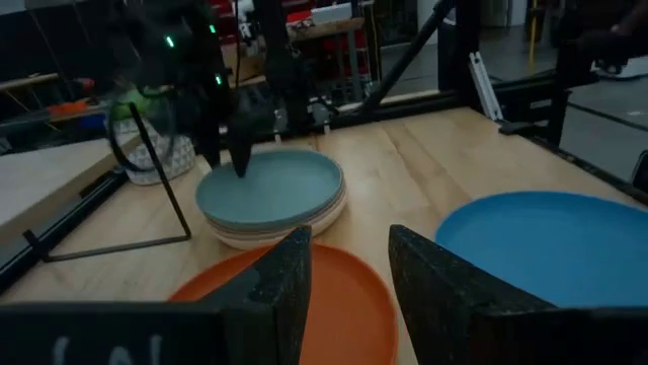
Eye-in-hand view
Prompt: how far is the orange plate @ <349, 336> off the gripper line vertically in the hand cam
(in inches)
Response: 5.3 down

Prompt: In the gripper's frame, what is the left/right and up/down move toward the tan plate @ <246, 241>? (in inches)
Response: 3.9 to the left, 4.9 down

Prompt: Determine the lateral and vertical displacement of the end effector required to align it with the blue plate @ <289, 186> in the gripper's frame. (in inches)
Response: 2.5 to the left, 3.9 down

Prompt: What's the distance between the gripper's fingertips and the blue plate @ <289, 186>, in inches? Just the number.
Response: 13.8

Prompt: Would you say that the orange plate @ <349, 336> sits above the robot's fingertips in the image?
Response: No.

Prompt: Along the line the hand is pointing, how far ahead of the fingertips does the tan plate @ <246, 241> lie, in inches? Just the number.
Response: 8.6

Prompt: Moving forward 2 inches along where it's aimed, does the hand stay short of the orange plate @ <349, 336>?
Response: Yes.

